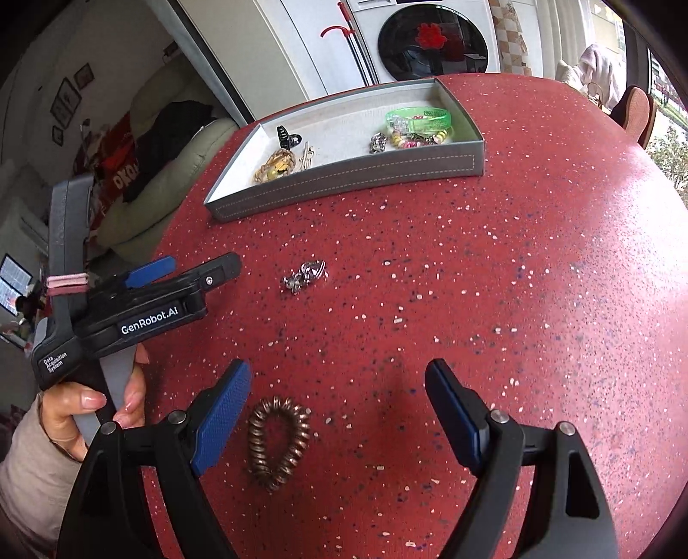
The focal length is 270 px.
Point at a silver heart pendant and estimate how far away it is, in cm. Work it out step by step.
Location: (304, 275)
Opposite edges: (285, 288), (324, 261)
Size in pixels = √((324 − 285)² + (288 − 261)²) = 47 px
Physical size ≈ 3.5 cm
Depth = focal length × physical size / size in pixels = 270 × 3.5 / 47 = 20.1 cm
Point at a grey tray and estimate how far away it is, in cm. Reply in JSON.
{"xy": [344, 179], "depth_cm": 22.2}
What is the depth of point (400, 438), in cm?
12.5
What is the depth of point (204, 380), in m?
0.190
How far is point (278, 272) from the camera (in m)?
0.217
